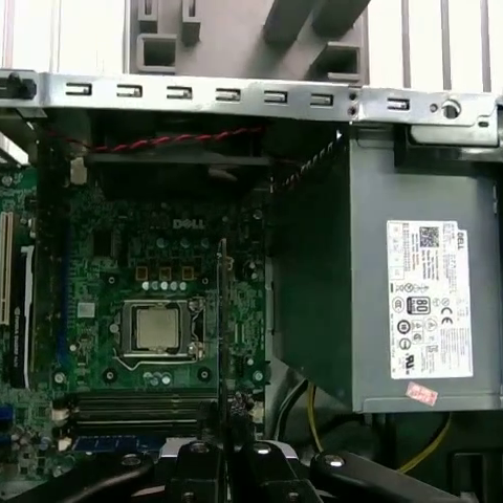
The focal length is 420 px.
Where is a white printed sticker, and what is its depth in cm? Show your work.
Pixel: (427, 252)
Edge pixels: (427, 221), (432, 377)
Size in pixels = sqrt((432 - 427)^2 + (377 - 221)^2) = 156 px
Physical size: about 7.7 cm
Depth = focal length * physical size / size in pixels = 420 * 7.7 / 156 = 20.7 cm
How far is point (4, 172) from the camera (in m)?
0.332
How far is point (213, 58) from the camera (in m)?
0.358
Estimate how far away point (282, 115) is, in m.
0.191
